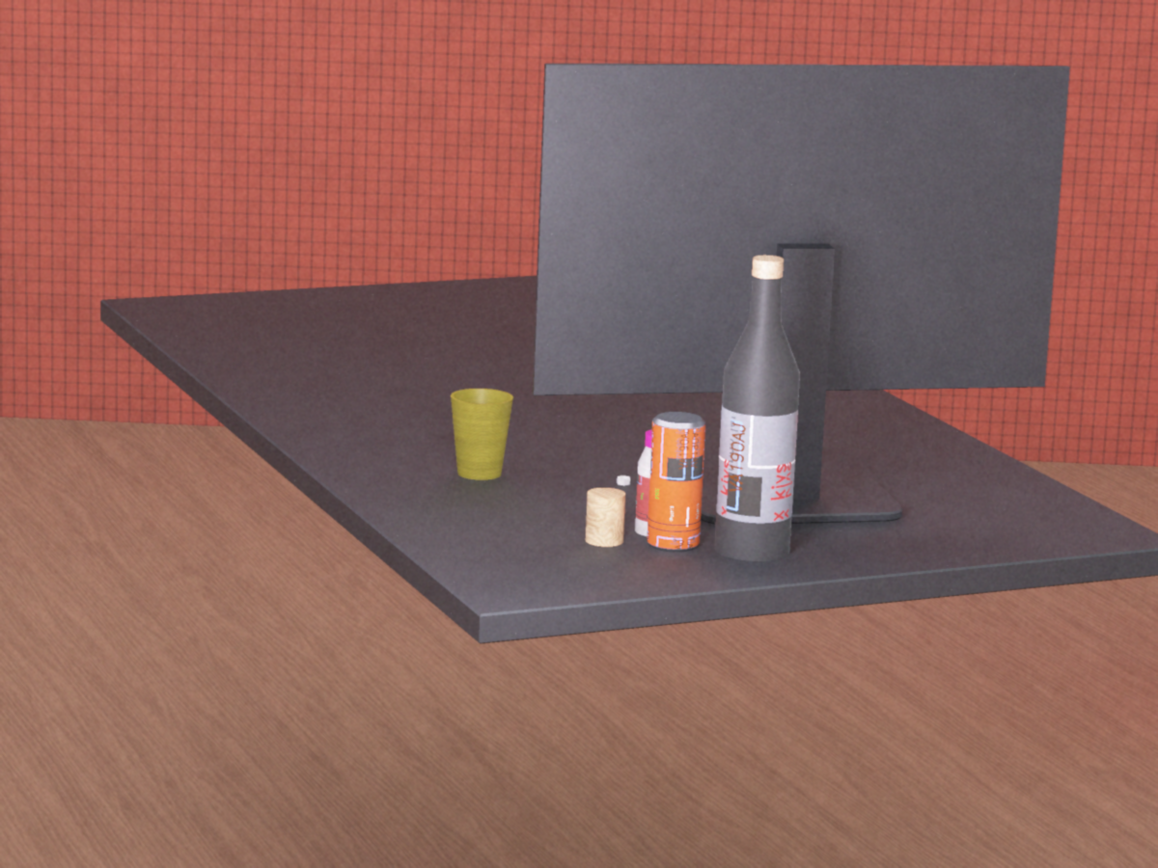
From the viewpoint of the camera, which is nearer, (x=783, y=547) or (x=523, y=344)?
(x=783, y=547)

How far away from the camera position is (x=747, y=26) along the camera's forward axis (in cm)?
622.7

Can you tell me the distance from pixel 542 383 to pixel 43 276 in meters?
3.050

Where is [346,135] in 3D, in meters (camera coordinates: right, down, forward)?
(-0.432, -0.555, 6.294)

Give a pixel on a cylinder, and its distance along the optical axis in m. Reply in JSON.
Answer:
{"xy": [605, 517], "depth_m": 3.399}

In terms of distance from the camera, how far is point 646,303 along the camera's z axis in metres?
3.494

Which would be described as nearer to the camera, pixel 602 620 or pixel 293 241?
pixel 602 620

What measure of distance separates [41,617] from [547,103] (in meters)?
2.165

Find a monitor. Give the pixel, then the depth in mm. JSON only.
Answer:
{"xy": [818, 185], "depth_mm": 3500}

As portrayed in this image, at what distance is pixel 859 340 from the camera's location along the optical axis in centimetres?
355.5

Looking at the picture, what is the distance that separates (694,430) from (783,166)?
1.028 ft

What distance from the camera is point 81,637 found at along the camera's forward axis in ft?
17.180

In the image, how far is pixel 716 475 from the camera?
143.10 inches

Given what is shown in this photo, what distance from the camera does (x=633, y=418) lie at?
389.0 cm

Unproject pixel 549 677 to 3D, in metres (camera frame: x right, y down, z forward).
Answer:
(-0.045, 0.371, 5.146)

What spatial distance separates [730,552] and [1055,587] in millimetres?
2389

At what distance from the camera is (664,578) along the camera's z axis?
331.4cm

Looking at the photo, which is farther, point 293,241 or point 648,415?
point 293,241

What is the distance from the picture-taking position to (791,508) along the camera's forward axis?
3395mm
